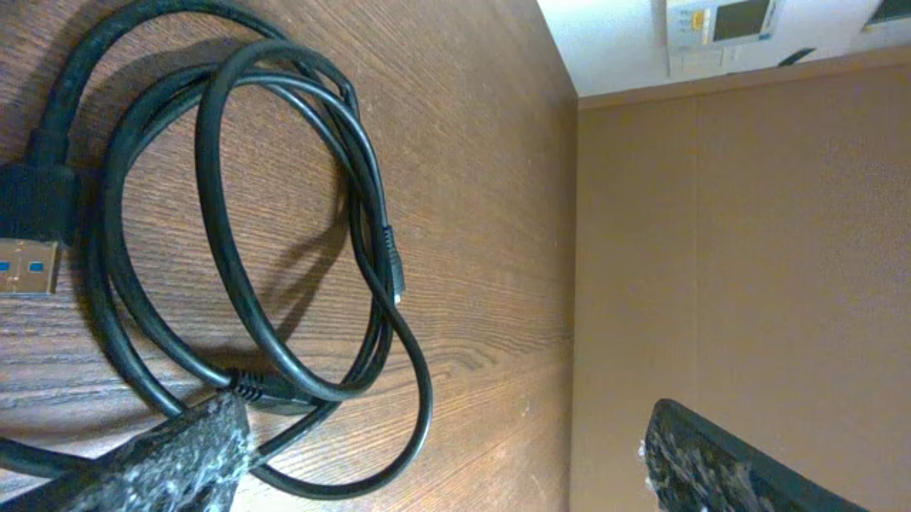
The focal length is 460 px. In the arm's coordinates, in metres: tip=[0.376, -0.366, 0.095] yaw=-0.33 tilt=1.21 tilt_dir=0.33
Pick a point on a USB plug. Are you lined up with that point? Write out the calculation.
USB plug: pixel (29, 263)
Where the gripper would land if lowered vertically: (149, 387)
Gap right in the image ≈ -0.033 m
Gap up in the image ≈ 0.033 m
Image right, in the arm's axes = (cos(yaw), sin(yaw)) = (cos(-0.33), sin(-0.33)) = (0.946, -0.324)
Image up, in the arm's axes = (-sin(yaw), cos(yaw)) = (0.324, 0.946)
Move = gap right * image right + gap up * image up = -0.033 * (0.946, -0.324) + 0.033 * (0.324, 0.946) = (-0.021, 0.042) m
Target = tip + move = (0.376, -0.366) + (-0.021, 0.042) = (0.355, -0.324) m
Distance to move = sqrt((-0.021)^2 + 0.042^2) = 0.047 m
Lined up (within 0.02 m)? 0.047 >= 0.02, so no
